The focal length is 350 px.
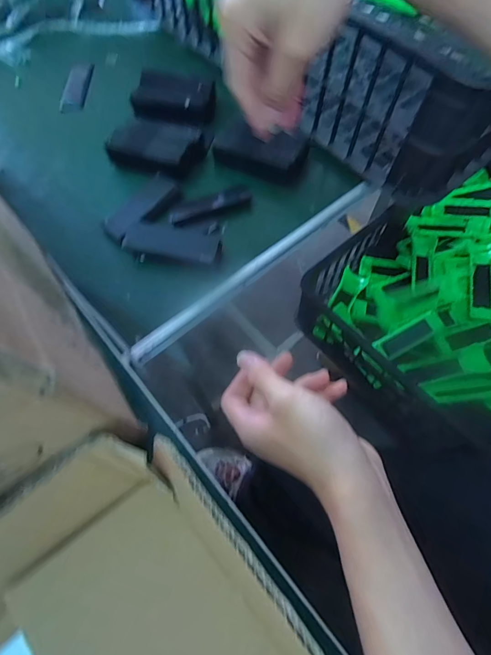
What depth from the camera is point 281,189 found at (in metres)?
0.413

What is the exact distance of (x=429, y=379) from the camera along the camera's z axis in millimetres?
633

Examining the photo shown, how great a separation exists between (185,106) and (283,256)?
224 mm

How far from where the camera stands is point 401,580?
19.9 centimetres

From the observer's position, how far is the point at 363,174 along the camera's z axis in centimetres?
40.3

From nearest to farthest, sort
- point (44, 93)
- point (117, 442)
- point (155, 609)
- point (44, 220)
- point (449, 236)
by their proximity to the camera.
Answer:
point (117, 442) → point (155, 609) → point (44, 220) → point (44, 93) → point (449, 236)

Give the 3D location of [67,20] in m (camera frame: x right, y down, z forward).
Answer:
(-0.270, -0.464, 0.537)

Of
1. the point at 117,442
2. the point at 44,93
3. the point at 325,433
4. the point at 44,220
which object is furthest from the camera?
the point at 44,93

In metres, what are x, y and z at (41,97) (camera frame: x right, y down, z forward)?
(-0.285, -0.320, 0.495)

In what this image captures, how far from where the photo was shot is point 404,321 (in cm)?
65.6

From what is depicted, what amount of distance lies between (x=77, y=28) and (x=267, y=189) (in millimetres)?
429

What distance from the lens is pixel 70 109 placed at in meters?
0.478

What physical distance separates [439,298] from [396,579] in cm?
43.2

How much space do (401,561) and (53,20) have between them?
77.5 cm

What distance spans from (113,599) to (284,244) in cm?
34.9

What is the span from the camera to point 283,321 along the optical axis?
121.0 centimetres

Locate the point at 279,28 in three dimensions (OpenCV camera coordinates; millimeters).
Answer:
(22, -192, 227)

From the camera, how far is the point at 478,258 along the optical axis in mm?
695

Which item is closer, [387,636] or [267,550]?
[387,636]

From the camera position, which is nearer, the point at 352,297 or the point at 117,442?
the point at 117,442

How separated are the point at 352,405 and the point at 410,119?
77.7 centimetres

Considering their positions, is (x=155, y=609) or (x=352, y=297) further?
(x=352, y=297)

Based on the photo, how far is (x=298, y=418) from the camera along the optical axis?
237 mm
